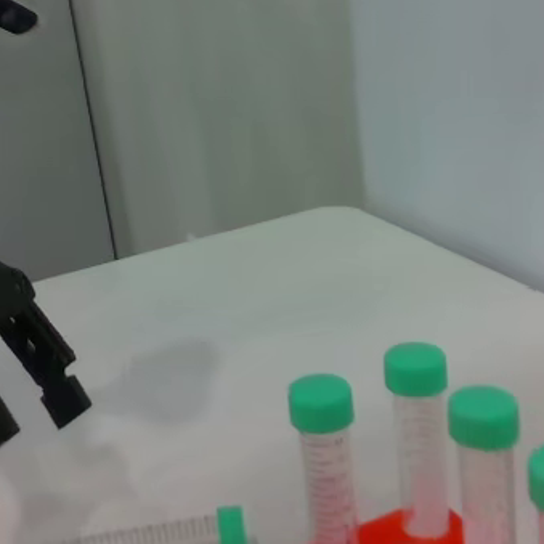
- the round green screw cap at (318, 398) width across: 0.02 m
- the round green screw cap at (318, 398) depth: 0.31 m
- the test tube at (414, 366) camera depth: 0.33 m
